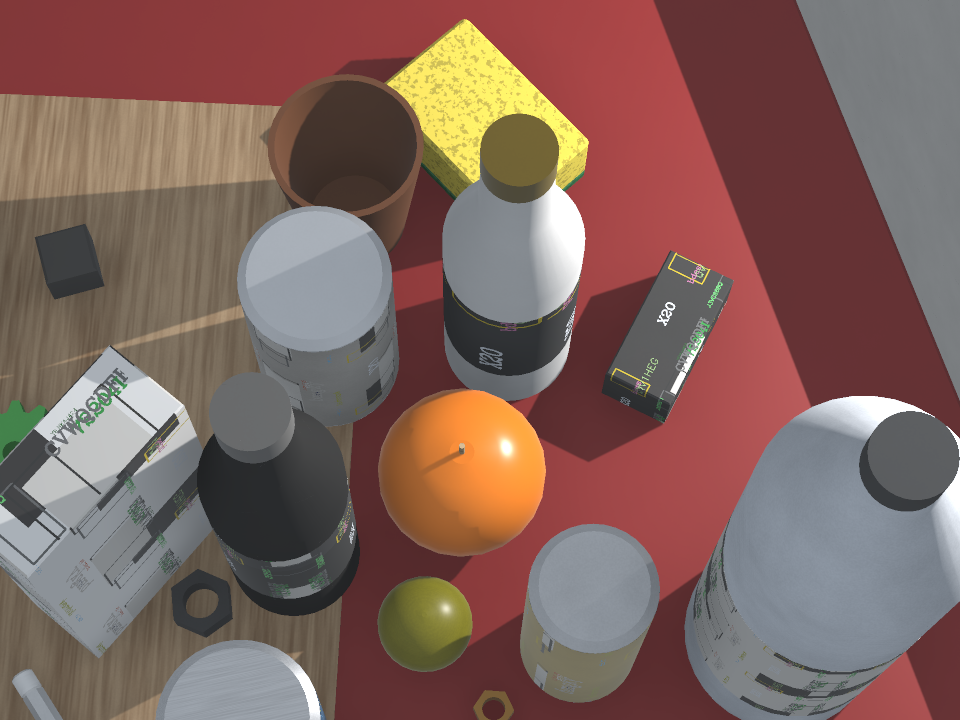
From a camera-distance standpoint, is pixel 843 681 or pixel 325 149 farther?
pixel 325 149

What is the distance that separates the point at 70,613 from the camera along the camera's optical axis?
913 millimetres

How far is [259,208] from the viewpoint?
42.06 inches

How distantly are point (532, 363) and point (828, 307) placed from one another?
16.1 centimetres

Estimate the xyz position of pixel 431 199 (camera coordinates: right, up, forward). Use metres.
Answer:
(-0.024, 0.079, 1.072)

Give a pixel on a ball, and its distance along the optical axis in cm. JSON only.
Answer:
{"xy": [425, 624], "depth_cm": 96.4}

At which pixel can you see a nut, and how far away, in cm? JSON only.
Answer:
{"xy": [188, 589], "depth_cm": 99.9}

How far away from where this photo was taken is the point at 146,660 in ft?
3.28

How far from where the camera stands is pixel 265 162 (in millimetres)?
1076

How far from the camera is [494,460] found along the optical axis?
96.1 cm

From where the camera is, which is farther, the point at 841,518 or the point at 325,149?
the point at 325,149

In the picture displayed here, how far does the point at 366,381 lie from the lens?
98.5cm

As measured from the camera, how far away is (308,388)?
97.4 cm

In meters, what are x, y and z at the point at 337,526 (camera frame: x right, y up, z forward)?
(-0.059, -0.069, 0.902)

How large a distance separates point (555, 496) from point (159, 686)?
202mm

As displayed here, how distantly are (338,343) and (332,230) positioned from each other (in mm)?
50

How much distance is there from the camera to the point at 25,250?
3.479 ft

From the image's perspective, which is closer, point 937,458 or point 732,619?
point 937,458

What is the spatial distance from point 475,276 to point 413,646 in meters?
0.17
